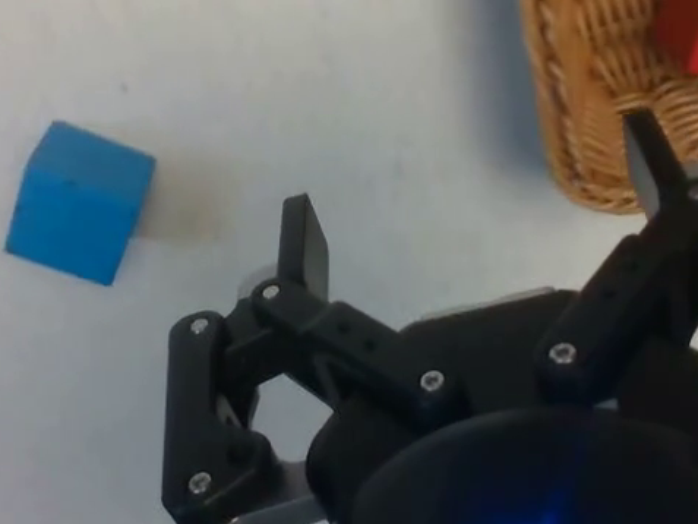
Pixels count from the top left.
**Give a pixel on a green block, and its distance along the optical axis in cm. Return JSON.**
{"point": null, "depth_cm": null}

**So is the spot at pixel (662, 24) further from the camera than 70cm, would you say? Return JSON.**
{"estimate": false}

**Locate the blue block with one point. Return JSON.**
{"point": [78, 202]}

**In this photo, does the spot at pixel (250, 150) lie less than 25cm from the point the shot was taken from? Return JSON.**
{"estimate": false}

